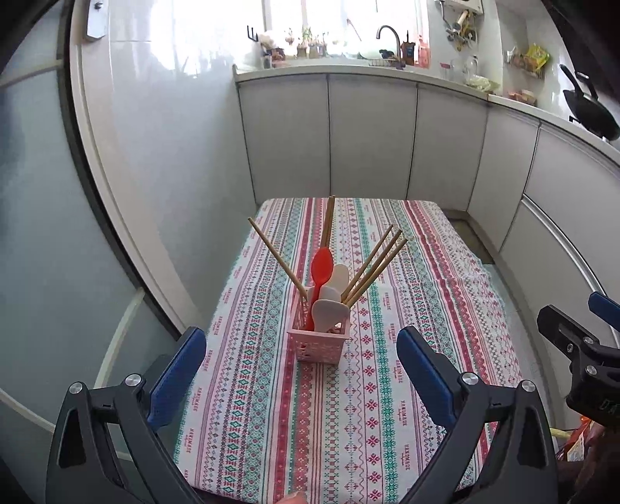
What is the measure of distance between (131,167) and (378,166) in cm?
102.5

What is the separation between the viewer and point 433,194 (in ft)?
3.630

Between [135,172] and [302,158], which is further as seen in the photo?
[302,158]

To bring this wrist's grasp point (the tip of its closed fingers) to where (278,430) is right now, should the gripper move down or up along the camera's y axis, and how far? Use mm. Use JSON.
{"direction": "down", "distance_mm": 203}

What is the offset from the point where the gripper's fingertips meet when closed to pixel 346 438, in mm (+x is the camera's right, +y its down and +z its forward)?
(61, 210, 130)

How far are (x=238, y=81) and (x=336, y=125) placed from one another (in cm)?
49.4

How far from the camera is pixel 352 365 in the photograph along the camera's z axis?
0.349 metres

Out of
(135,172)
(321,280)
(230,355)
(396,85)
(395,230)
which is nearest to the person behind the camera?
(321,280)

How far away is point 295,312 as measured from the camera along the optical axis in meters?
0.312

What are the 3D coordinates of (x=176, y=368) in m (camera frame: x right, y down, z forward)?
(-0.049, 0.042, 0.077)

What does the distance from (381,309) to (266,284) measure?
23.4cm

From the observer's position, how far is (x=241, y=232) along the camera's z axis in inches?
42.34

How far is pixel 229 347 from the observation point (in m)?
0.379

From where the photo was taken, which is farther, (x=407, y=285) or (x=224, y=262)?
(x=224, y=262)

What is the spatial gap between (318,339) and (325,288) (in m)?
0.066

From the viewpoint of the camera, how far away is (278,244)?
0.591 metres

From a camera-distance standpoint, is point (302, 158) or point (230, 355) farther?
point (302, 158)

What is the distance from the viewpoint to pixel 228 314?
0.430 meters

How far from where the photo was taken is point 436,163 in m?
0.990

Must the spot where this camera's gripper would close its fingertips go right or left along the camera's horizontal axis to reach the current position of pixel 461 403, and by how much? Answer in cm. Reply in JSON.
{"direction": "right", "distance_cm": 5.2}

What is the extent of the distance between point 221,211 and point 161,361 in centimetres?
86.0

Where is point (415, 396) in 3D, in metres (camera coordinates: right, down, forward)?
(0.174, 0.207, 0.296)

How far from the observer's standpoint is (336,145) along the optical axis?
100.7 cm

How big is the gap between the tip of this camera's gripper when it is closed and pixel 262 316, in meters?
0.312

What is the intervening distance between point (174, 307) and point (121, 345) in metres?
0.139

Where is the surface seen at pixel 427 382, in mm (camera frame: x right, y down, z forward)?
(48, 46, 75)

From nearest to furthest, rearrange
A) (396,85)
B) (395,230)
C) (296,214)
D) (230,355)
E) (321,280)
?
1. (321,280)
2. (230,355)
3. (395,230)
4. (296,214)
5. (396,85)
